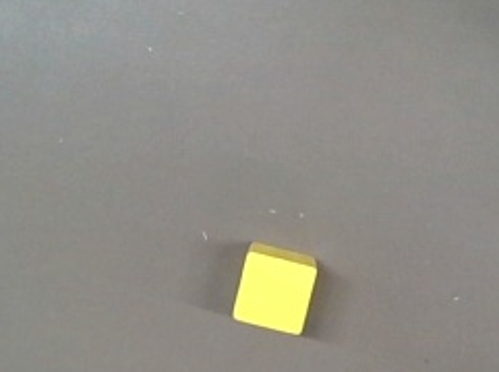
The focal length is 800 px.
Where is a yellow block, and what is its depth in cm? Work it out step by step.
Location: (278, 277)
Edge pixels: (265, 328), (285, 251)
Size in the image = √((285 − 265)² + (328 − 251)²) = 80 px
Actual size ≈ 5.4 cm
Depth = focal length × actual size ÷ size in the image = 800 × 5.4 ÷ 80 = 54.0 cm
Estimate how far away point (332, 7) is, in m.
0.573
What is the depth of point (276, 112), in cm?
58.5
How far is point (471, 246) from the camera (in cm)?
59.0
